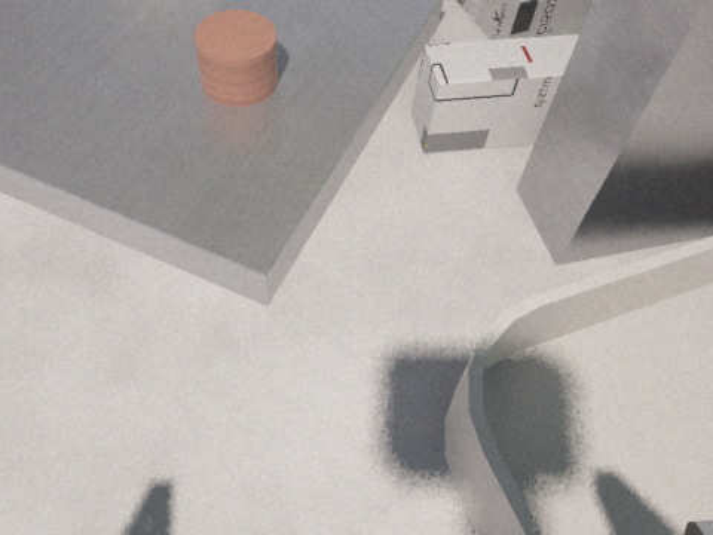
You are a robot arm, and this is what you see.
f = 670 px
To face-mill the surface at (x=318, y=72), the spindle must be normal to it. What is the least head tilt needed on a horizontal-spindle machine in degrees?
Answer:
90°.
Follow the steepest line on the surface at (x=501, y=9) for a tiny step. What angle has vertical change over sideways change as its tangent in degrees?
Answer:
90°.
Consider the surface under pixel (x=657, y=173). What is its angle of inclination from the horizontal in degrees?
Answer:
90°.
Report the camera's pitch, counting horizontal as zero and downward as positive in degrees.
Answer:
55°.
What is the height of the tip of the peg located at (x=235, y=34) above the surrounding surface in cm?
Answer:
2.0 cm.
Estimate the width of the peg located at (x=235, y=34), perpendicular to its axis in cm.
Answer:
2.9 cm.
